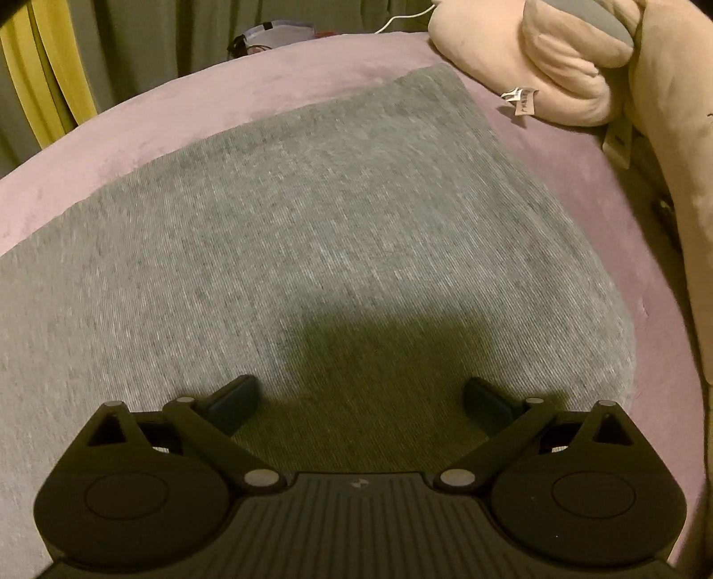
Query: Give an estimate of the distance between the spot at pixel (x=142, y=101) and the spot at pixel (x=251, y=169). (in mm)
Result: Around 208 mm, point to point.
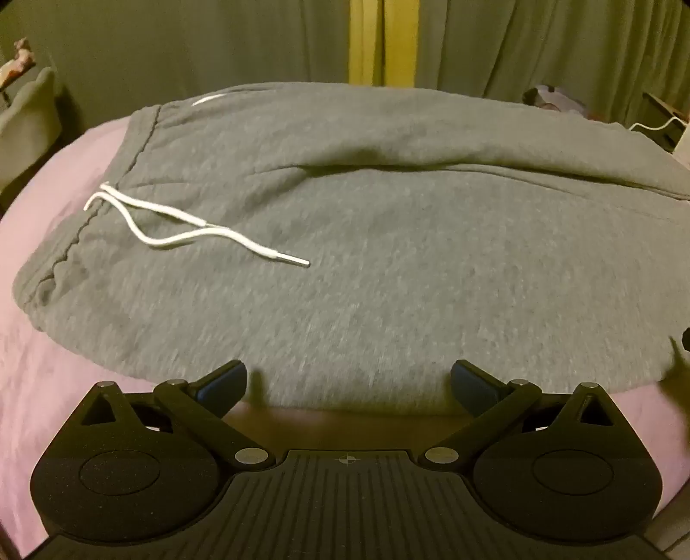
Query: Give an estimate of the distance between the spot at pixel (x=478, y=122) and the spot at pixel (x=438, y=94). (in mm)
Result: Around 59 mm, point to point.
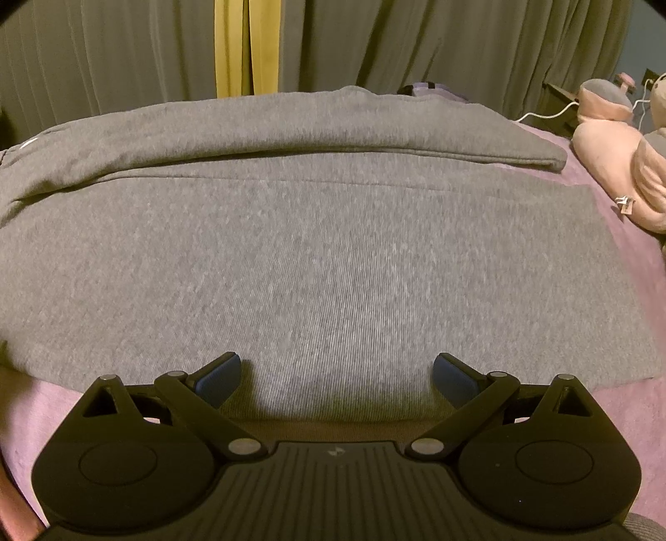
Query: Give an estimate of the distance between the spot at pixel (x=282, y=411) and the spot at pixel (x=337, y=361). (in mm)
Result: Around 39 mm, point to point.
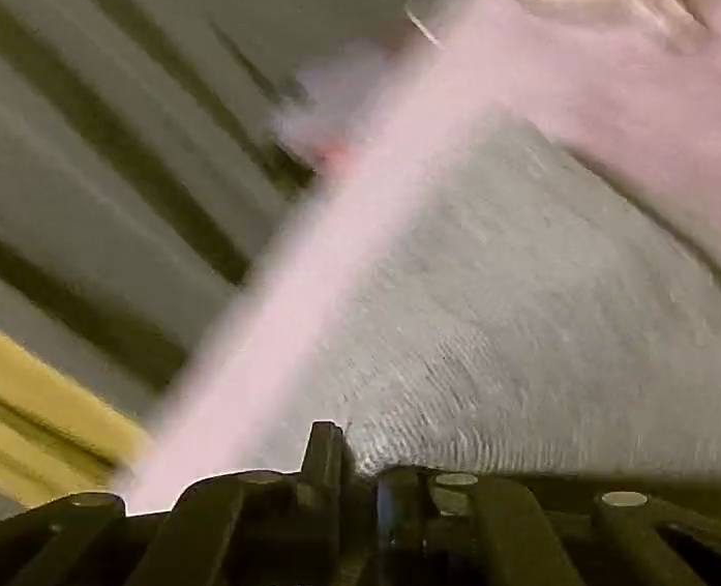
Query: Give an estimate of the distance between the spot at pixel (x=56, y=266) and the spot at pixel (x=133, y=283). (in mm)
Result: Around 130 mm, point to point.
